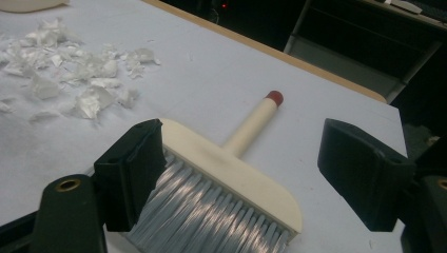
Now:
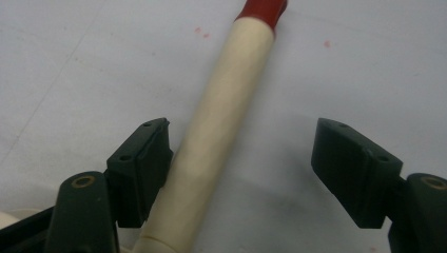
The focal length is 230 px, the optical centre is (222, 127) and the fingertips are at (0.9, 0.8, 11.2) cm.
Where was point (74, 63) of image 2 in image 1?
[191, 97]
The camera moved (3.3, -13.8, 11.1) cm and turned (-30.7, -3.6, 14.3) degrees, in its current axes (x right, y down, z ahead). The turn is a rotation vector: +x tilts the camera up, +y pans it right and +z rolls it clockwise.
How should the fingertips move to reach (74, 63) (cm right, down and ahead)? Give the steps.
Same point in image 1: (191, 97)
Lens distortion: small
With the camera's turn undone = (191, 97) rotated by (30.7, 3.6, -14.3) degrees = (174, -41)
Shift in y = -41 − 63 = -104 px
Pixels from centre = -41 − 127 = -168 px
Depth = (focal length × move down − pixels from centre × move ahead) / shift = (230 × (-13.8) − (-168) × 11.1) / (-104) = (-3174 − (-1864.8)) / (-104) = -1309.2 / (-104) = 12.6 cm
Right of the camera = (x − centre x) × depth / focal length = (74 − 222) × 12.6 / 230 = -8.1 cm
Down from the camera = (y − centre y) × depth / focal length = (63 − 127) × 12.6 / 230 = -3.5 cm
From the fingertips = (right, down, depth) − fingertips = (-8.1, -3.5, 12.6) − (0.9, 0.8, 11.2) = (-9.0, -4.3, 1.4) cm
Would the fingertips close on that exact spot? no
